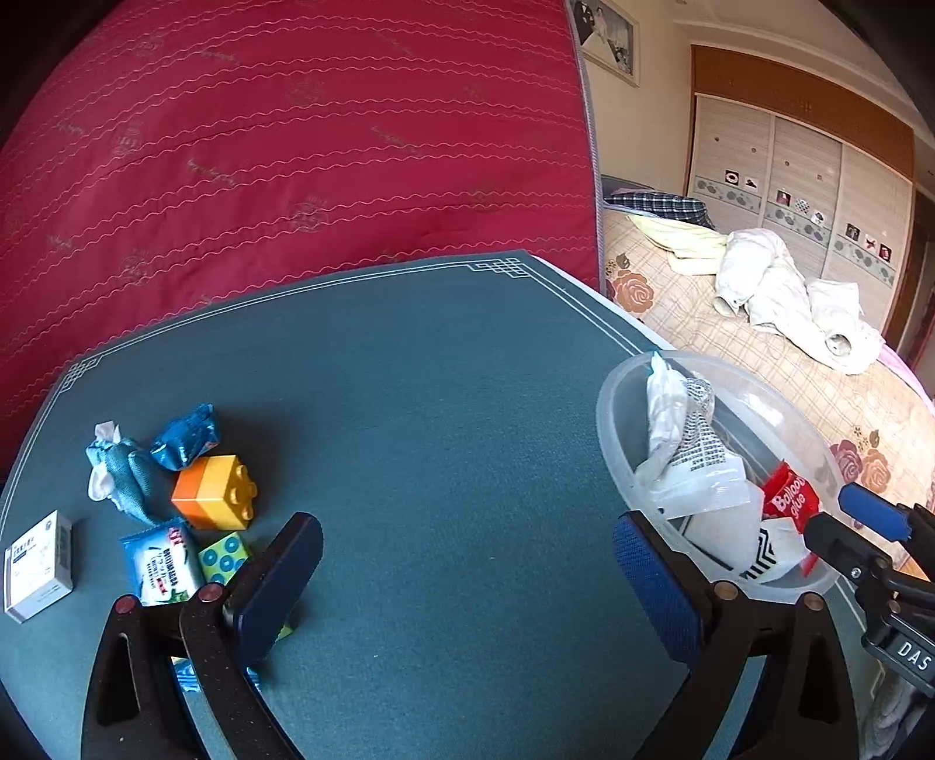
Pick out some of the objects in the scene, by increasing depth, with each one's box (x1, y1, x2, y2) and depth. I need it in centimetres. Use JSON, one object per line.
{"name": "green toy block", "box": [198, 533, 293, 641], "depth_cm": 14.0}
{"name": "white plastic packet", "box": [683, 481, 764, 572], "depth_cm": 14.8}
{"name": "orange toy block", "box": [171, 455, 257, 531], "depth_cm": 15.3}
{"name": "blue snack packet", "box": [150, 403, 219, 471], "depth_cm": 15.4}
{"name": "white plastic packet", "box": [649, 377, 751, 519], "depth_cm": 16.9}
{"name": "white plastic packet", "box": [635, 353, 688, 488], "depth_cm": 21.9}
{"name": "clear plastic bowl", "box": [597, 351, 846, 603], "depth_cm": 25.2}
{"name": "plaid pillow", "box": [605, 191, 715, 230], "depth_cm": 95.3}

